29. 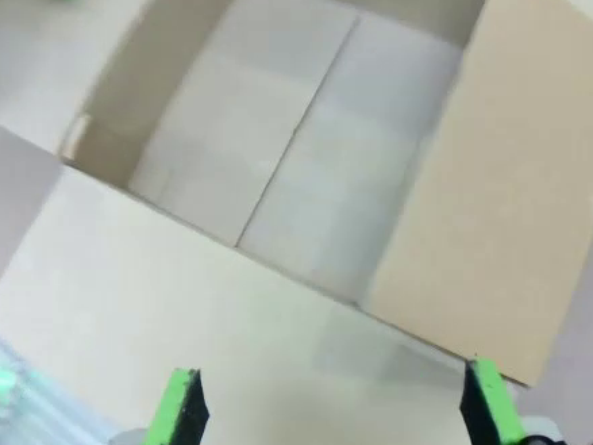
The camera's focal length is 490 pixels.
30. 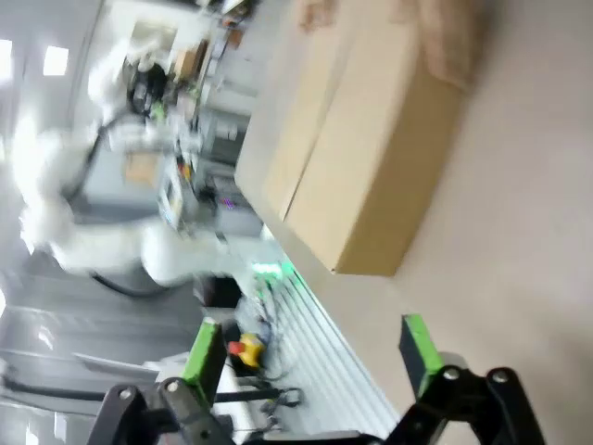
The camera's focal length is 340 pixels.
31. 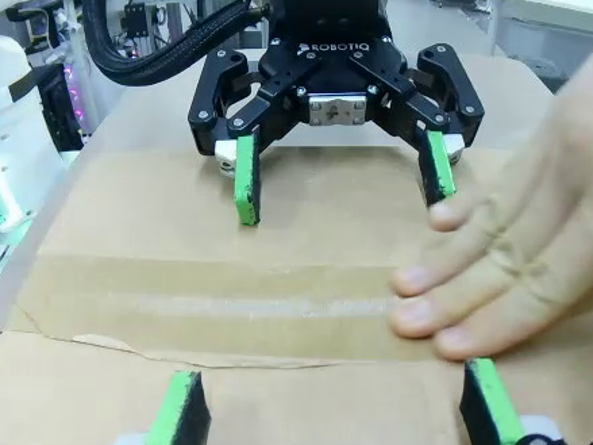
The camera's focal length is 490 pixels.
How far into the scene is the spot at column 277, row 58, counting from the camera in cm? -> 26.3 cm
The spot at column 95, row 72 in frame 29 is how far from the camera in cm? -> 32.6 cm
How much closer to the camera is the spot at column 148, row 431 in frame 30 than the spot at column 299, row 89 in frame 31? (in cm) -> 16.8 cm
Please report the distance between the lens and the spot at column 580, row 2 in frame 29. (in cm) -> 28.0 cm
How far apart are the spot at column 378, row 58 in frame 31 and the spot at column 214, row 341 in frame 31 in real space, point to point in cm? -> 17.1 cm
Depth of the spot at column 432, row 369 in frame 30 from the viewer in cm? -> 9.9 cm
